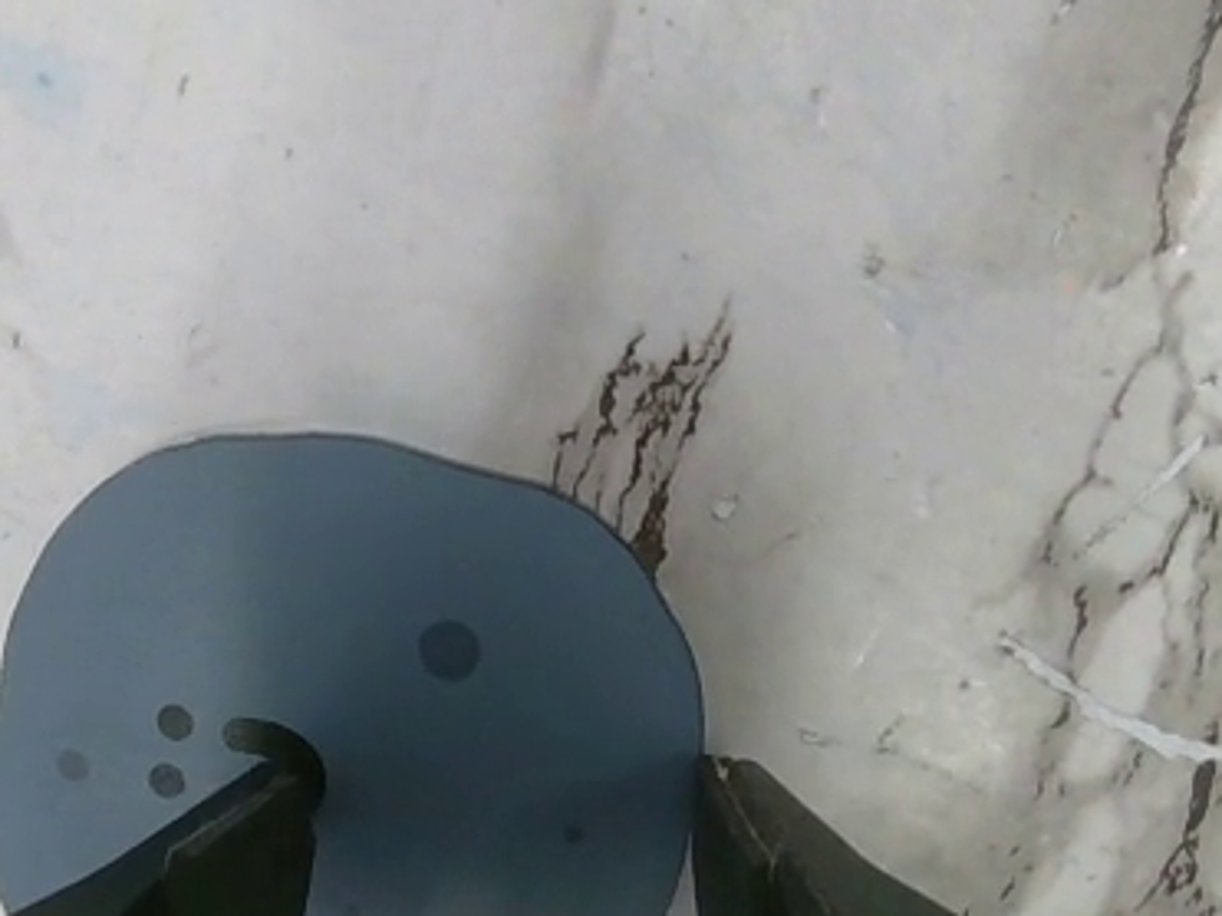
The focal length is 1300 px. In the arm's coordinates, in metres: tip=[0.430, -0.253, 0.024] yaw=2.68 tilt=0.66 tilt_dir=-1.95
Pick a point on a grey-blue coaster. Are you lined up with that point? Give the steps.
Grey-blue coaster: at (475, 657)
Spot straight below the gripper: (498, 781)
Error right in the picture ~ -0.003 m
Error up in the picture ~ 0.015 m
Picture right, in the arm's axes = (cos(yaw), sin(yaw)) = (cos(2.68), sin(2.68)) = (-0.895, 0.445)
Picture up, in the arm's axes = (-sin(yaw), cos(yaw)) = (-0.445, -0.895)
Move = error right * picture right + error up * picture up = -0.003 * (-0.895, 0.445) + 0.015 * (-0.445, -0.895) = (-0.004, -0.015) m
Goal = tip + move = (0.430, -0.253) + (-0.004, -0.015) = (0.426, -0.268) m
Distance to move = sqrt((-0.004)**2 + (-0.015)**2) = 0.016 m
Lined up (within 0.02 m)? 0.016 < 0.02, so yes
